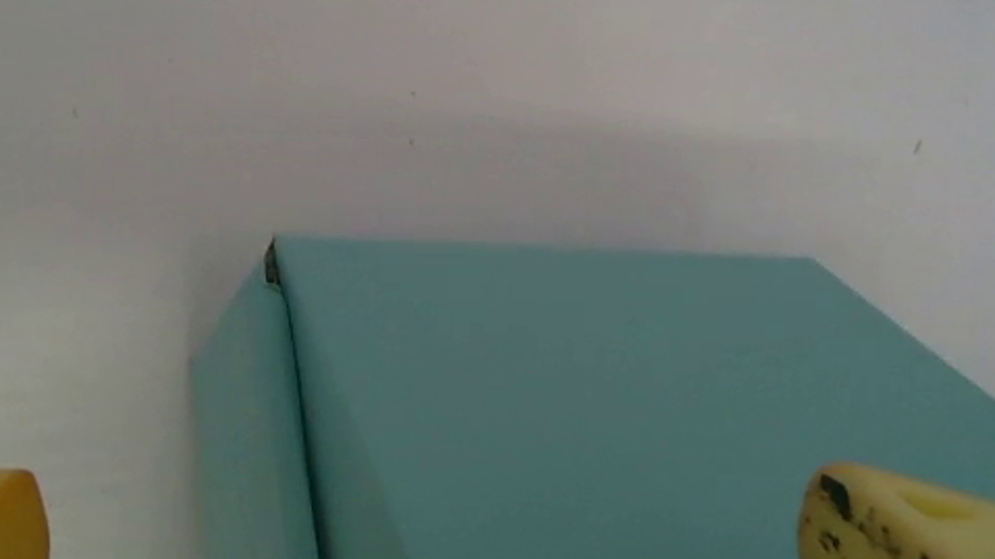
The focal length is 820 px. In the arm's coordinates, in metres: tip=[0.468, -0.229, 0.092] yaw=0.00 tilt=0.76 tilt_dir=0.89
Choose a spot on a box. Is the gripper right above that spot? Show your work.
Box: at (584, 481)
Where the gripper would land: (379, 488)
Offset right in the image ≈ 0.027 m
Offset up in the image ≈ -0.001 m
Image right, in the arm's axes = (cos(yaw), sin(yaw)) = (cos(0.00), sin(0.00)) = (1.000, 0.000)
Image up, in the arm's axes = (-sin(yaw), cos(yaw)) = (0.000, 1.000)
Move = offset right × image right + offset up × image up = 0.027 × (1.000, 0.000) + (-0.001) × (0.000, 1.000) = (0.027, -0.001) m
Goal = tip + move = (0.468, -0.229) + (0.027, -0.001) = (0.495, -0.230) m
Length of the move = √(0.027² + (-0.001)²) = 0.027 m
Lined up (within 0.02 m)? 0.027 ≥ 0.02, so no
